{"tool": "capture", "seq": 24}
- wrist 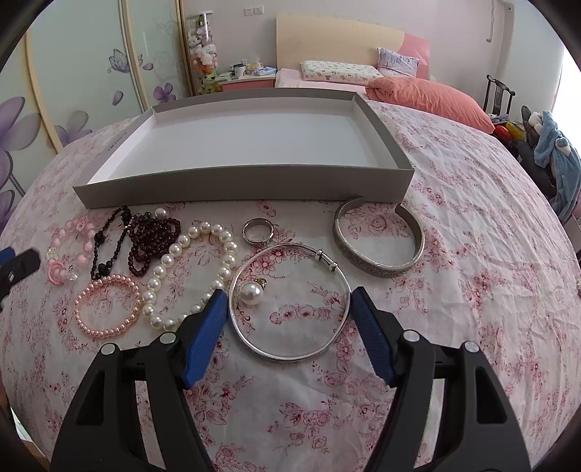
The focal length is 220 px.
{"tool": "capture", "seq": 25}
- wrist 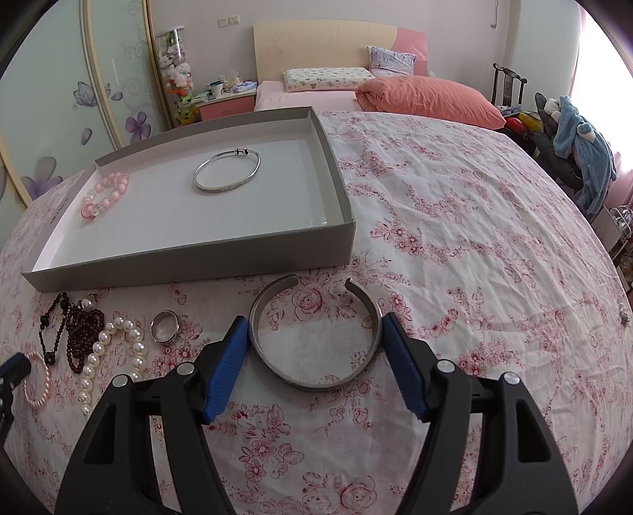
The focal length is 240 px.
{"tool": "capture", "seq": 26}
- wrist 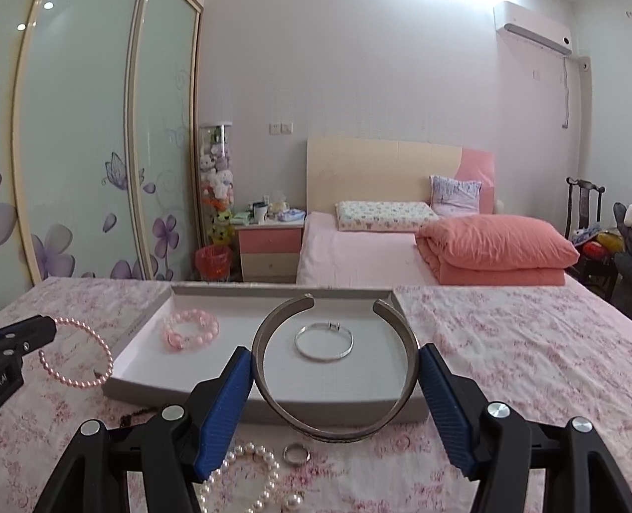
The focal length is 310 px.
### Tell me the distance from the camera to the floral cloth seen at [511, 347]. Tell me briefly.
Roughly 321 mm.

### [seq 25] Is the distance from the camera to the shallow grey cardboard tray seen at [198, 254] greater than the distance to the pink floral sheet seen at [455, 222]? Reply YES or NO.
NO

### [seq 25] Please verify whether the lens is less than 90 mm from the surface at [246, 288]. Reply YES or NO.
NO

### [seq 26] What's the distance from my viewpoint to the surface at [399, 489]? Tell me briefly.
170 mm.

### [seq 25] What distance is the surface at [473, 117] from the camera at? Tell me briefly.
Its depth is about 837 mm.

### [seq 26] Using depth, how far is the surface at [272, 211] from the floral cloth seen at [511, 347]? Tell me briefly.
They're about 2005 mm apart.

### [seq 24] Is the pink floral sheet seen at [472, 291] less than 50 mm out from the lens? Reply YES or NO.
NO

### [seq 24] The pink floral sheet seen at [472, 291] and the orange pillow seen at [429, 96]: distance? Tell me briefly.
My estimate is 1146 mm.

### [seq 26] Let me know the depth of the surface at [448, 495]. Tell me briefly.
158 mm from the camera.

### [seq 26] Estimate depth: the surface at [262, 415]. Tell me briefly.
That's 231 mm.

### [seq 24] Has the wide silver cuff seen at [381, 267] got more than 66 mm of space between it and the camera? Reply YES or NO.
YES

